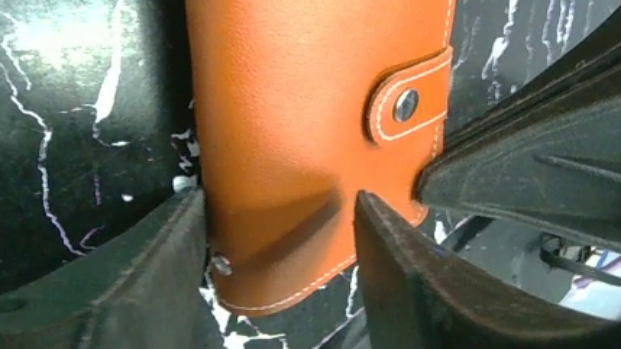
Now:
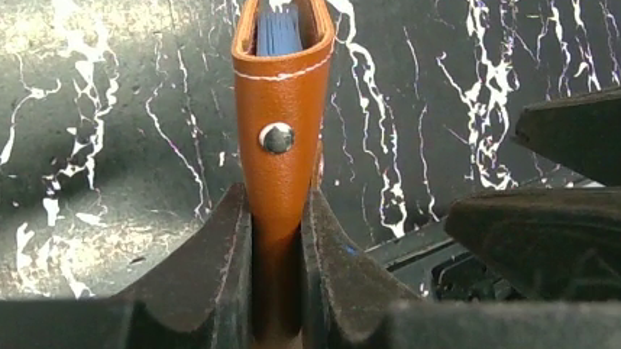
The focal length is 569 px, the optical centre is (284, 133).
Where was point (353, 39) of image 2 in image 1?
out of view
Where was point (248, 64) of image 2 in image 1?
moved
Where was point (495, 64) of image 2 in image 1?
out of view
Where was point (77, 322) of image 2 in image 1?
on the gripper
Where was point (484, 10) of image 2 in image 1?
out of view
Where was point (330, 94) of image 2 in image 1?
out of view
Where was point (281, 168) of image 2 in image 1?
moved
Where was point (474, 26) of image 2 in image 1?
out of view
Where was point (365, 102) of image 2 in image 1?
out of view
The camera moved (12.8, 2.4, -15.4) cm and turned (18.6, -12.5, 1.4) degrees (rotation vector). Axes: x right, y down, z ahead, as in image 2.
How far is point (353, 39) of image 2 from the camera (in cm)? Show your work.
Match in image 1: out of view, so can't triangulate
Depth ~ 39.3 cm
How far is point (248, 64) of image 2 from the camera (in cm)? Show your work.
Match in image 1: it moved, so can't triangulate
Depth ~ 10.3 cm
